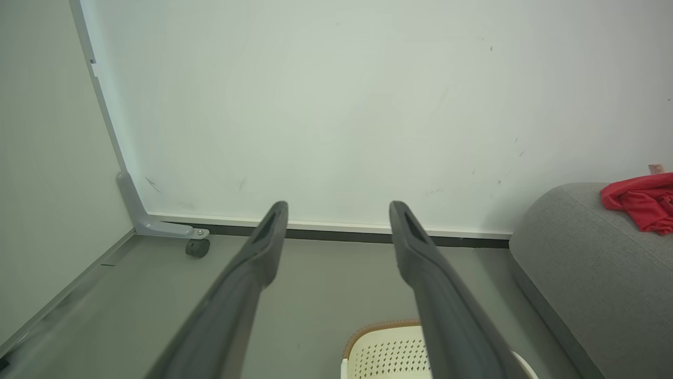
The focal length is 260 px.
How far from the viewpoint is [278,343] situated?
556mm

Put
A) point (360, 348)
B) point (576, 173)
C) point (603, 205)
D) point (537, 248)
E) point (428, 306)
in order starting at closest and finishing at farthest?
point (428, 306) < point (360, 348) < point (603, 205) < point (537, 248) < point (576, 173)

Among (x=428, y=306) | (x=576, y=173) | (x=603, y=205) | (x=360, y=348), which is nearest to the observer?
(x=428, y=306)

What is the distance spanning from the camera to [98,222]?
1.897ft

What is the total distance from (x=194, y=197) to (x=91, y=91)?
1.110 feet

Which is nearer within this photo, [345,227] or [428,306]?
[428,306]

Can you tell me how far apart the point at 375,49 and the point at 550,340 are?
32.07 inches

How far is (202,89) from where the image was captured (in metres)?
0.598

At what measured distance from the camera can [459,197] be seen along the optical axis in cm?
76.7

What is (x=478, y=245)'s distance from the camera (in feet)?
2.815

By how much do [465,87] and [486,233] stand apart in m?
0.477

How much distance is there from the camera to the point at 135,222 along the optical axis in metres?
0.678

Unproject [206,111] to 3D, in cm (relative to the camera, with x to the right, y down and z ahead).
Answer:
(-32.8, -22.8, 62.4)

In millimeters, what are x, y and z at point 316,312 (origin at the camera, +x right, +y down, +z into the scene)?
(-54, 274, 627)

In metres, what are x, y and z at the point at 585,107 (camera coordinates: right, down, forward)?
(0.653, -0.252, 0.637)

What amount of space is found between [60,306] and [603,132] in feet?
4.844

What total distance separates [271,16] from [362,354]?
2.329ft

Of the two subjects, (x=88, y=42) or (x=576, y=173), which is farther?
(x=576, y=173)

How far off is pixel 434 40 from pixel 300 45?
0.300m

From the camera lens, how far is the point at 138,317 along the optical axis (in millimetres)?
564

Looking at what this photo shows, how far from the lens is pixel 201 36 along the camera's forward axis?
541 mm

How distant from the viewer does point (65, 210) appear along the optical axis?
0.500 meters
